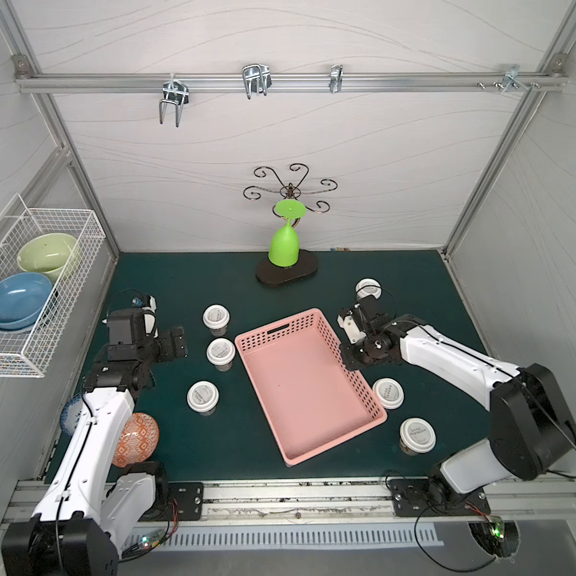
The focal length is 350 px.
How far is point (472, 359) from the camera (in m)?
0.527
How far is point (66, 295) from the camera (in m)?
0.676
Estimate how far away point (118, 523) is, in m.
0.502
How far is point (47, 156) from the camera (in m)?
0.906
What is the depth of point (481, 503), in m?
0.744
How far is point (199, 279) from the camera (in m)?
1.164
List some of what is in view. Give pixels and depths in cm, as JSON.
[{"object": "metal hook", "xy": [511, 77], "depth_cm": 78.2}, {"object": "dark oval stand base", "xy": [268, 273], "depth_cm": 117.0}, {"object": "green upside-down wine glass", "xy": [283, 244], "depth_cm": 92.4}, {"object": "blue bowl", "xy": [15, 302], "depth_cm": 66.4}, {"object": "single metal hook", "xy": [335, 80], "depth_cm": 79.9}, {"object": "aluminium base rail", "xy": [224, 501], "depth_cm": 76.4}]
